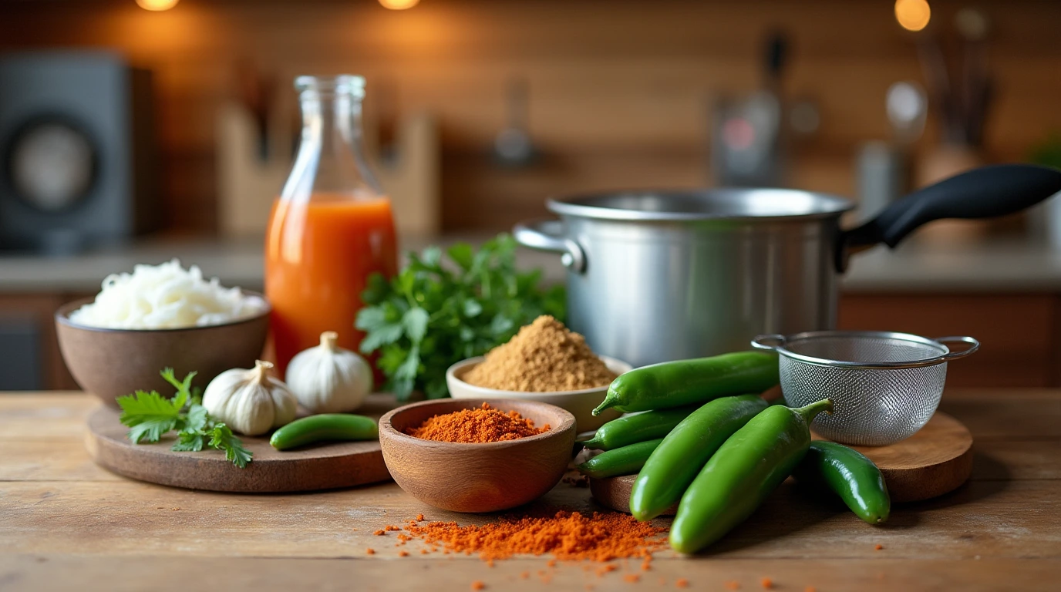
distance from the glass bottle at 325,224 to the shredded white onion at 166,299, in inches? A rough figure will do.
5 in
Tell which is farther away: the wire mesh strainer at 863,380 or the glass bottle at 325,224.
The glass bottle
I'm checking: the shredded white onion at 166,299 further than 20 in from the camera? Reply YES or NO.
YES
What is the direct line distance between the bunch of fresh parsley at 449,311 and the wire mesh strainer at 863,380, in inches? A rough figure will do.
12 in
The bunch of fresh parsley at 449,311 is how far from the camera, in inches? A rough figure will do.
42 in
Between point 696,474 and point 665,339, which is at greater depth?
Point 665,339
